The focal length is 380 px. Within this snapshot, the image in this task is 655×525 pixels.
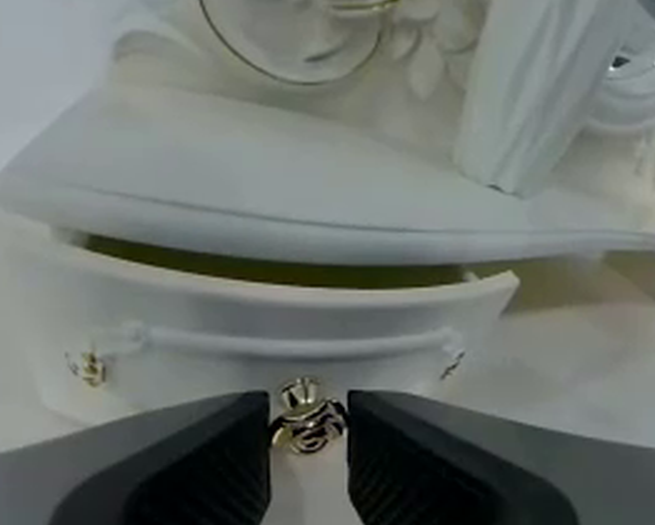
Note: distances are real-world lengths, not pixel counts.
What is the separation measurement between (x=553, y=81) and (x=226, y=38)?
6.73 inches

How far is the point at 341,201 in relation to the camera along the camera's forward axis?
129mm

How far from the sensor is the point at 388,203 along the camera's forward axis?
13.9cm

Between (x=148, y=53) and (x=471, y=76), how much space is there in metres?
0.179

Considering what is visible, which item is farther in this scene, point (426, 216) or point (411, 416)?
point (426, 216)

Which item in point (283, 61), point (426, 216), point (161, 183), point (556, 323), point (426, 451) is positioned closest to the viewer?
point (426, 451)

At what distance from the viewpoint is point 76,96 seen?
19.1cm

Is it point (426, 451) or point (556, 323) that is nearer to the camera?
point (426, 451)

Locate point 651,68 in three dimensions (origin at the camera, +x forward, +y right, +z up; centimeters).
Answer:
(31.1, 36.4, 20.2)

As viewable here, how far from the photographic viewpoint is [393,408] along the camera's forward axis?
0.317 ft

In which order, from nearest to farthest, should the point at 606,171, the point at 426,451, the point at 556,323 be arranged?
the point at 426,451 → the point at 556,323 → the point at 606,171

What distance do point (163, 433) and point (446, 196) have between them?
142 mm

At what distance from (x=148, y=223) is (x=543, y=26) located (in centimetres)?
18.8

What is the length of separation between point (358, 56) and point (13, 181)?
0.189 meters

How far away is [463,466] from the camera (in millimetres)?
68

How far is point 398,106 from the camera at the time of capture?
0.235 metres

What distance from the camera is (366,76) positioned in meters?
0.214

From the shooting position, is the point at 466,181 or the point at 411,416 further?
the point at 466,181

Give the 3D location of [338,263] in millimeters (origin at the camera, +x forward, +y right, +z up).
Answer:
(121, 4, -1)

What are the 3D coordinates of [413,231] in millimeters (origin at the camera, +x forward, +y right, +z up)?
(128, 30, 10)

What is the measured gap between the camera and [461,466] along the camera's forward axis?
0.222 ft

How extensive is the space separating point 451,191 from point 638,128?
334 millimetres

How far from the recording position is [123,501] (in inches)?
2.18
